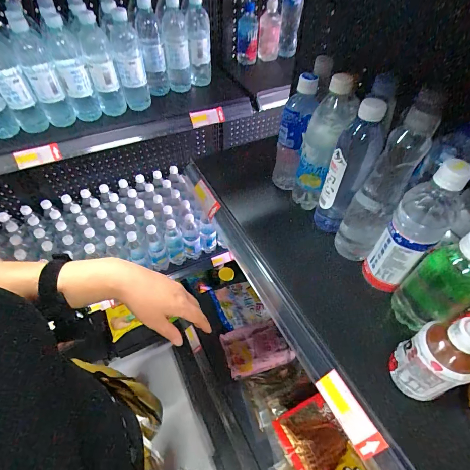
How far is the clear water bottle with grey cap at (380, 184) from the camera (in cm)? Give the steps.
Edge pixels: (425, 112), (344, 257)
Actual span ≈ 23.4 cm
Span in the image = √((425 - 344)² + (257 - 112)²) = 166 px
Focal length ≈ 300 px
Depth = focal length · actual span / span in the image = 300 · 23.4 / 166 = 42.3 cm
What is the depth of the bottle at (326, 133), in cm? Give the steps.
Edge pixels: (353, 75), (296, 203)
Actual span ≈ 23.4 cm
Span in the image = √((353 - 296)² + (203 - 75)²) = 140 px
Depth = focal length · actual span / span in the image = 300 · 23.4 / 140 = 50.1 cm
